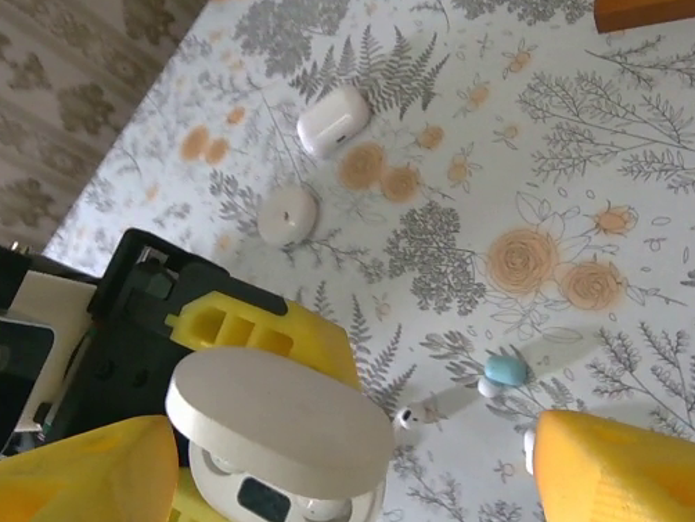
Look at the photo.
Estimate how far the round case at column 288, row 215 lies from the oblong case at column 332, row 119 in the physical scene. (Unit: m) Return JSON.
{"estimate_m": 0.082}

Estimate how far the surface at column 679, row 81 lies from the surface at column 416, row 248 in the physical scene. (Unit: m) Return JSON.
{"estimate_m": 0.180}

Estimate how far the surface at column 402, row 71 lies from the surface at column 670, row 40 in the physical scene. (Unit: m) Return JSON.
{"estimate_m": 0.184}

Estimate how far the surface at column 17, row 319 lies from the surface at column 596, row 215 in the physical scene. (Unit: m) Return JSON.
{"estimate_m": 0.278}

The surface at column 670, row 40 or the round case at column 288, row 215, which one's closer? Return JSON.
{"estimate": "surface at column 670, row 40"}

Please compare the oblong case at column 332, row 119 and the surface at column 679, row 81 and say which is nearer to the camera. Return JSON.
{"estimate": "surface at column 679, row 81"}

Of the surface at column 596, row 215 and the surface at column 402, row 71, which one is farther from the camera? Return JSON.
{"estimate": "surface at column 402, row 71"}

